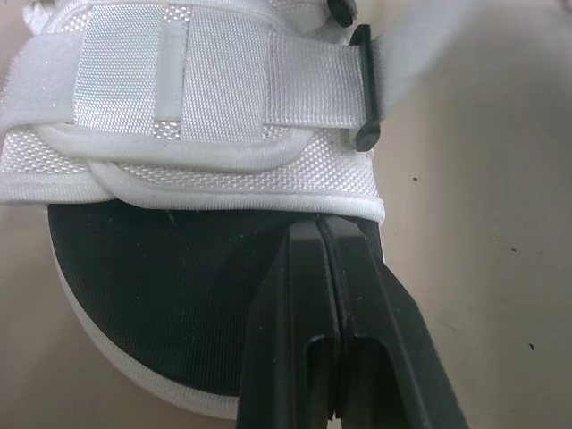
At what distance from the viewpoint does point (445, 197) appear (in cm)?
15.1

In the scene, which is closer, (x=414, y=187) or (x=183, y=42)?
(x=183, y=42)

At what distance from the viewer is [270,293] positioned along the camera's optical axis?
62 mm

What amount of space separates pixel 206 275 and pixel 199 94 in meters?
0.047

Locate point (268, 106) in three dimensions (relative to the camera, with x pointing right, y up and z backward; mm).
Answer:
(-5, 28, -94)

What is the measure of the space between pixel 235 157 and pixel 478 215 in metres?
0.108

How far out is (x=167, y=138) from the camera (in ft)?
0.292

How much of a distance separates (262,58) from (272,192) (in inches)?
1.46

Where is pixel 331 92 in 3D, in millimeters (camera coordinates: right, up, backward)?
(12, 33, -98)

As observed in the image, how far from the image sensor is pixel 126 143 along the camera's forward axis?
0.291 feet

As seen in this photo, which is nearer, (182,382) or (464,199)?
(182,382)

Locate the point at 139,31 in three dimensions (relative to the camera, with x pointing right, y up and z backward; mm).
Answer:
(-40, 49, -95)

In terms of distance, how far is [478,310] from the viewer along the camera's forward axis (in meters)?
0.119

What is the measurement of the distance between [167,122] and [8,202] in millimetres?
47

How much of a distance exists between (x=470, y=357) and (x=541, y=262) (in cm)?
5.2

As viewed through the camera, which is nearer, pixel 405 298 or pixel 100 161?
pixel 405 298

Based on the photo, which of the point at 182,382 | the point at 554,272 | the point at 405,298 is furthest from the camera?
the point at 554,272

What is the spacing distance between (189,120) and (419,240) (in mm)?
95

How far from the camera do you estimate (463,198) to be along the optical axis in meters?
0.151

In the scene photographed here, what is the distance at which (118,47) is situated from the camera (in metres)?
0.094

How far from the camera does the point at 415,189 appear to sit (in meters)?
0.153

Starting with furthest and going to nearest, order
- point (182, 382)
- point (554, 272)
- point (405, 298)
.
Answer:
point (554, 272)
point (182, 382)
point (405, 298)

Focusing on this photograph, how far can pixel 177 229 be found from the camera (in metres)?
0.095
